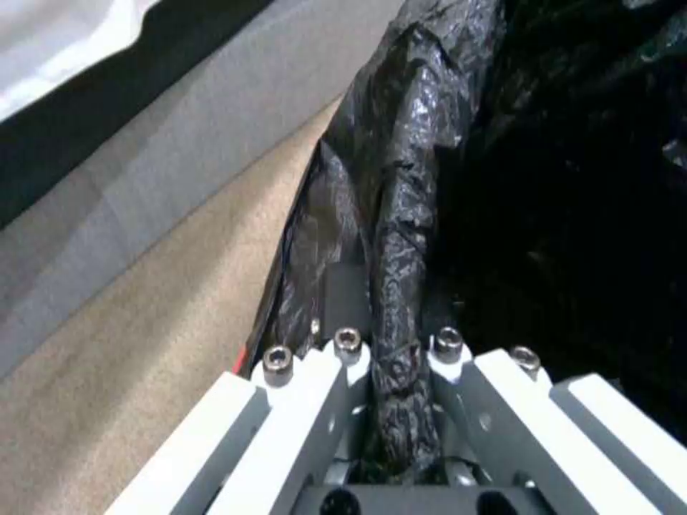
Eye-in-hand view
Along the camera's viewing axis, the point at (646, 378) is twenty centimetres out.
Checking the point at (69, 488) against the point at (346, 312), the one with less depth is the point at (346, 312).
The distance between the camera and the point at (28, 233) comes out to thirty-eight centimetres.
